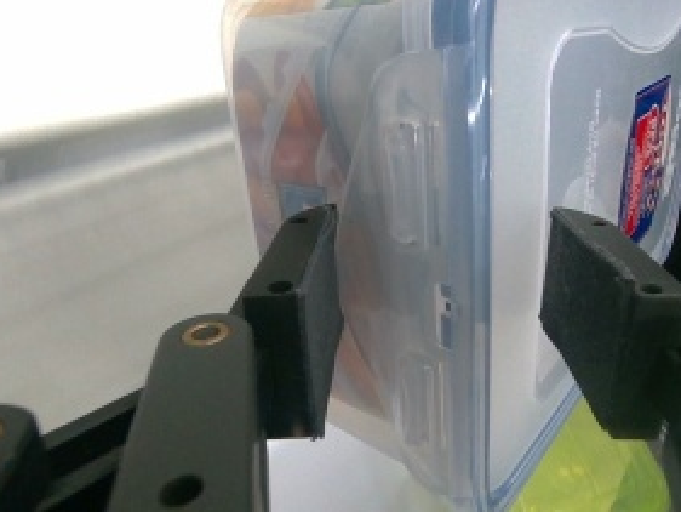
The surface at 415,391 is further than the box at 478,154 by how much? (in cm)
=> about 4.6 centimetres
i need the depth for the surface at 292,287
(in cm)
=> about 8.6 centimetres
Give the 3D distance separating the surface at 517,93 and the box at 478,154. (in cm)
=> about 1.8 centimetres
